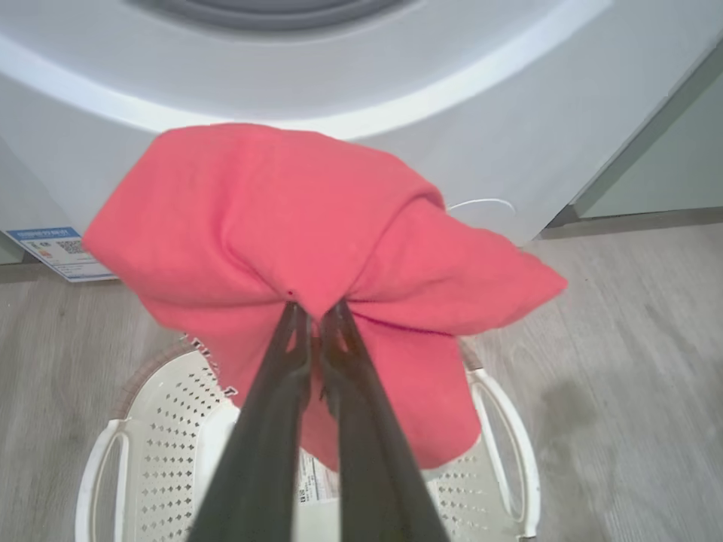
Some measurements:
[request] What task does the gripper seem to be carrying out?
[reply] Moving laundry at a washing machine
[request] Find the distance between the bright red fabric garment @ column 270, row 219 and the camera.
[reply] 92 mm
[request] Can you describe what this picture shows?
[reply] A dark gripper holds a bright red cloth above a white plastic basket on a grey wood-look floor, in front of a white appliance with a rounded front.
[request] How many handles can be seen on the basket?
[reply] There are two handles on the basket.
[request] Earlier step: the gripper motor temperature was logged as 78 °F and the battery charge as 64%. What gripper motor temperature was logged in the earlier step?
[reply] The gripper motor temperature was logged as 78 °F.
